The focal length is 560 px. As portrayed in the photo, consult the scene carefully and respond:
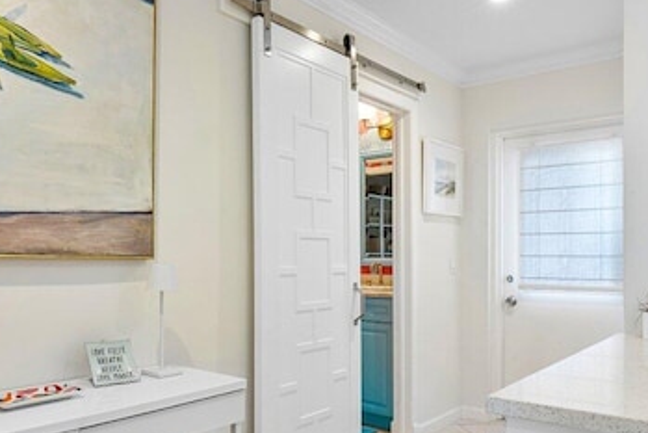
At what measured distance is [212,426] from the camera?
1773 millimetres

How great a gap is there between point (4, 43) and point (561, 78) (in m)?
3.59

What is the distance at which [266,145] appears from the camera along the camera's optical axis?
2.54 meters

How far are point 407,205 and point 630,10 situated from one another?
1914mm

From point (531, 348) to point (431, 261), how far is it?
1.01 metres

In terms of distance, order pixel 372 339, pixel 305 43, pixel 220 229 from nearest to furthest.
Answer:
1. pixel 220 229
2. pixel 305 43
3. pixel 372 339

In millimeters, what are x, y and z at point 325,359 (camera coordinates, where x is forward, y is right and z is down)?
(2836, 3, 736)

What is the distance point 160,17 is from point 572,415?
6.47 ft

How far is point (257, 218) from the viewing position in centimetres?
249

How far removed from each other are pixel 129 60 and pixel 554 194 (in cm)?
320

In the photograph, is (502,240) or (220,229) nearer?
(220,229)

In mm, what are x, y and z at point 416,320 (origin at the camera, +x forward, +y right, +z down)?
(3778, 605, 702)

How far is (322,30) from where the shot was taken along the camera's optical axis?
10.2ft

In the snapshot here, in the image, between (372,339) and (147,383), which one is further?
(372,339)

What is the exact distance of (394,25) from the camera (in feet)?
11.7

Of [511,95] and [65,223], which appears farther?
[511,95]

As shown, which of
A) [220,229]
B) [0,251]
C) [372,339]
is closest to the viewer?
[0,251]

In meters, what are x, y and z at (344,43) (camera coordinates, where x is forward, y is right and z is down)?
(3.19, 0.09, -0.92)

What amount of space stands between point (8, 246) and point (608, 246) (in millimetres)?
3662

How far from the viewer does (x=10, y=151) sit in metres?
1.68

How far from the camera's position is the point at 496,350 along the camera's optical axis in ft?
13.9

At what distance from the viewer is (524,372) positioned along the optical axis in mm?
4183

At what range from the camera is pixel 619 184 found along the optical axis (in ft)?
13.0
